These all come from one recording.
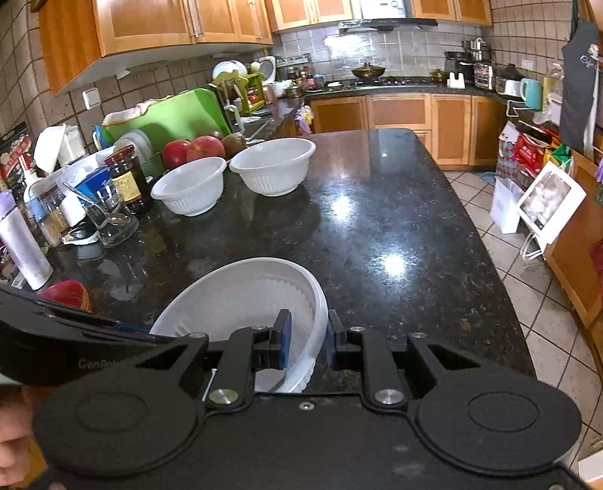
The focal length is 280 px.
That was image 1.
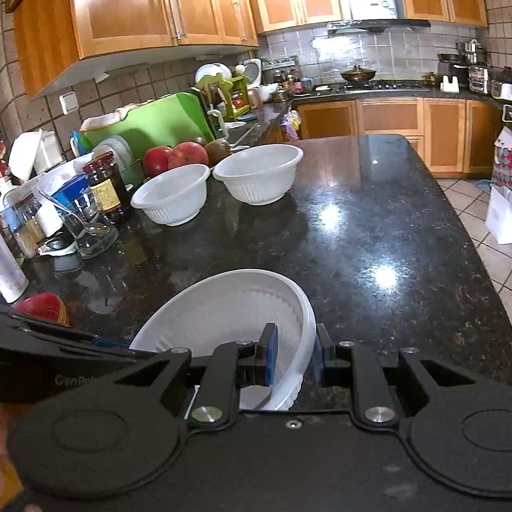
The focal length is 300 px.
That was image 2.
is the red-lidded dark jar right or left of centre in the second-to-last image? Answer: left
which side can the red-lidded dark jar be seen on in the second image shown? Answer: left
